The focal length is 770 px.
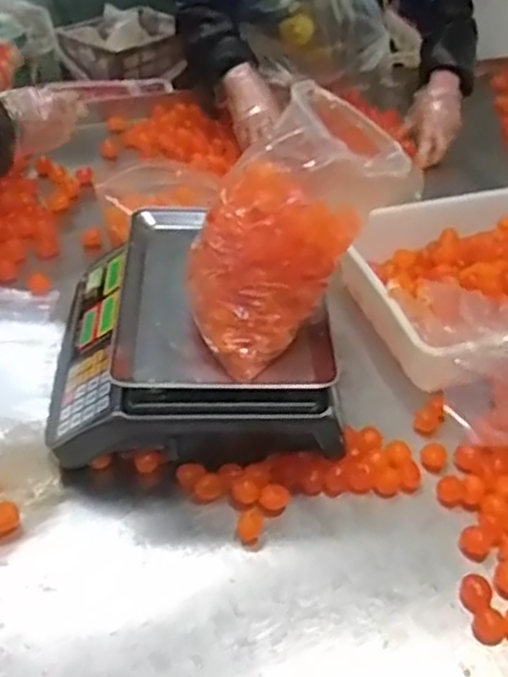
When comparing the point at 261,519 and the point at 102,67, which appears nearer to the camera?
the point at 261,519

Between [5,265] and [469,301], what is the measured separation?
64.4cm

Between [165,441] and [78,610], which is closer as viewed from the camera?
[78,610]

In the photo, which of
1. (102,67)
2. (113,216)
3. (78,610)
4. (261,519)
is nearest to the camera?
(78,610)

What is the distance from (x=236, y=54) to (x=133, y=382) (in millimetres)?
784

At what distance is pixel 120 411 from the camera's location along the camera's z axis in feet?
2.598

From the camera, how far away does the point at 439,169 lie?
1.476 metres

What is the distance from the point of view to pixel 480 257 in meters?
1.101

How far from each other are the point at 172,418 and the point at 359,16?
997 millimetres

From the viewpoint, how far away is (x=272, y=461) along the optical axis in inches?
33.73

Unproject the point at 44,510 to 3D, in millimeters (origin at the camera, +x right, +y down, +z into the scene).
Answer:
(-222, 183, 816)

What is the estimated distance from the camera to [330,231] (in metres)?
0.785

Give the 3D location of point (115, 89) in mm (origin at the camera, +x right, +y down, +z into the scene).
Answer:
(-337, -610, 1891)

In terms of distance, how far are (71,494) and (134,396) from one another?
0.446ft

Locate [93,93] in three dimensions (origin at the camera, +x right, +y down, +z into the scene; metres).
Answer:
(-0.388, -0.593, 1.877)

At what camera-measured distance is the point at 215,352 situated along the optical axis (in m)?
0.799

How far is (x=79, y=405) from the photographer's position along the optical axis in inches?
33.24

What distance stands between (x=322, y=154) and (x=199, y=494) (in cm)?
37.9

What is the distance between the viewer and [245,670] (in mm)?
693

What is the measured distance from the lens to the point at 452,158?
149.0cm

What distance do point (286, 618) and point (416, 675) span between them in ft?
0.430

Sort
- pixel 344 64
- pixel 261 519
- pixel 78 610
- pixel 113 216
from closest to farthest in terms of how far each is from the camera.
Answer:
1. pixel 78 610
2. pixel 261 519
3. pixel 113 216
4. pixel 344 64

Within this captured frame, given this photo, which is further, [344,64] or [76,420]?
[344,64]
